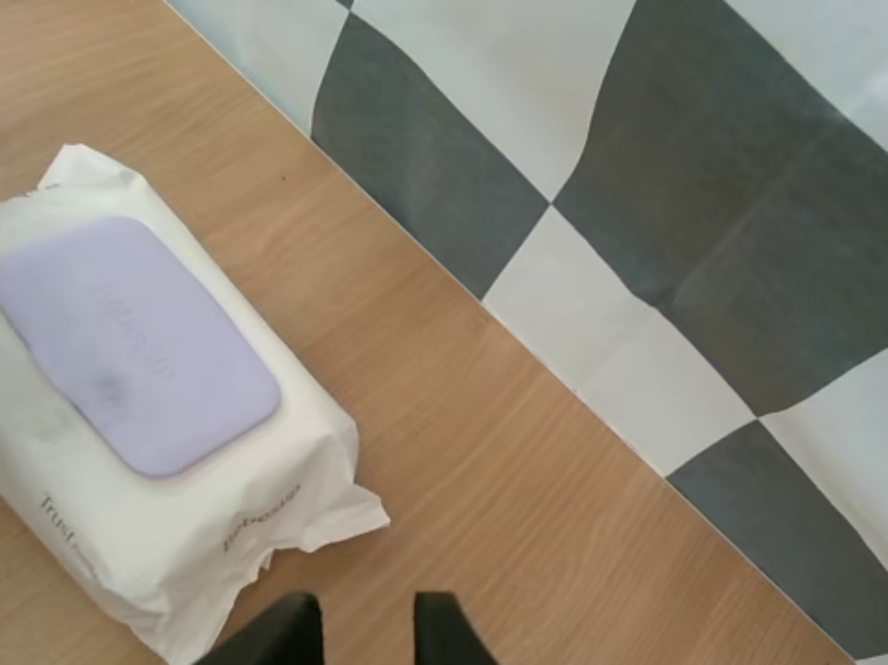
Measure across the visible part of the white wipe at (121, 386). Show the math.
Physical span ≈ 12.1 cm
Edges: (0, 491), (234, 289)
Span in the image = √((234 − 0)² + (491 − 289)²) = 309 px
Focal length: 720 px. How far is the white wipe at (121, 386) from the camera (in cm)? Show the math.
Distance from the camera = focal length × physical span ÷ span in the image = 720 × 12.1 ÷ 309 = 28.2 cm
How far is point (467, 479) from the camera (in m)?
0.389
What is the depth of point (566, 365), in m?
0.432
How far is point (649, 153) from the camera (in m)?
0.302
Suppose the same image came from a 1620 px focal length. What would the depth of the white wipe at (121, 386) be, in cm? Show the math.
Distance from the camera = focal length × physical span ÷ span in the image = 1620 × 12.1 ÷ 309 = 63.4 cm
